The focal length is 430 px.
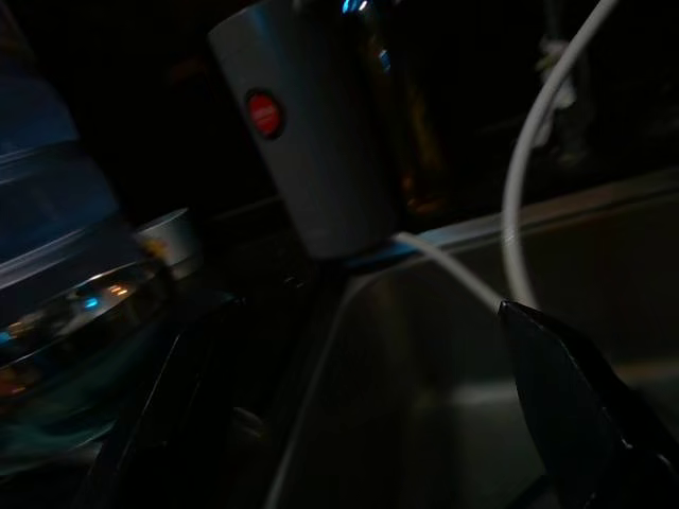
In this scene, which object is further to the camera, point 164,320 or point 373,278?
point 373,278

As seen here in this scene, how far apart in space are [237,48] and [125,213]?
32.9 centimetres

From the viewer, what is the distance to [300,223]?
0.46 m

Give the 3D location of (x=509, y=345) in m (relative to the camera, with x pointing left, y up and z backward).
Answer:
(-0.041, -0.023, -0.101)

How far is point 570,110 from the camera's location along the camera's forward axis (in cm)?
40.2

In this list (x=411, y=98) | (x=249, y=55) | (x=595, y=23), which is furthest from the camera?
(x=411, y=98)

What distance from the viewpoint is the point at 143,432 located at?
0.211 ft

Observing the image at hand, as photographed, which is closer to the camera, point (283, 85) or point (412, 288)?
point (283, 85)

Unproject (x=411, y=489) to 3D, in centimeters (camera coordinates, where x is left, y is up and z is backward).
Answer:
(-7.2, -23.1, -40.7)

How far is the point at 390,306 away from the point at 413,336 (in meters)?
0.04

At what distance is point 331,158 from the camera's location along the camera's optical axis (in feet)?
1.34

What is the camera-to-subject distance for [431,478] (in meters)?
0.42

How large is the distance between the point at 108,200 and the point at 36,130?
11.5 cm

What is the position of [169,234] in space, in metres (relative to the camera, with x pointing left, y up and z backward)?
(0.225, 0.018, -0.576)

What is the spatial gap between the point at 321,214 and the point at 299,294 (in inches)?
3.33

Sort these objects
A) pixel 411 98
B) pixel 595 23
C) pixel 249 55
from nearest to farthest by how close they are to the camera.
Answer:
pixel 595 23 < pixel 249 55 < pixel 411 98

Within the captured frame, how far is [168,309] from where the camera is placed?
35.4cm

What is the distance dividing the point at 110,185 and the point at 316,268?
335 mm

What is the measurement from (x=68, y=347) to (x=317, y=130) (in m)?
0.26

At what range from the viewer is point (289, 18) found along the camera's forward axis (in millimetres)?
367

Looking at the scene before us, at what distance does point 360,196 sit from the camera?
42.8 cm

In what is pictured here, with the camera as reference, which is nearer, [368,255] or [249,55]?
[249,55]

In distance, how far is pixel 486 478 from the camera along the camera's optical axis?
413 mm
